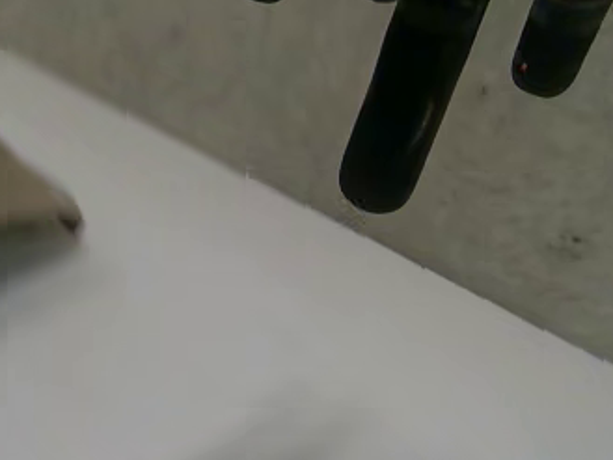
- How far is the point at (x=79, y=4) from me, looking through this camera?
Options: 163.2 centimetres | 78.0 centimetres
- 78.0 centimetres
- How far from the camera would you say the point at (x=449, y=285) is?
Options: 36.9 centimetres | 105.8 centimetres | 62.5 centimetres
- 62.5 centimetres
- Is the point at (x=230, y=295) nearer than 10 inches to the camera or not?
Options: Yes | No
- No
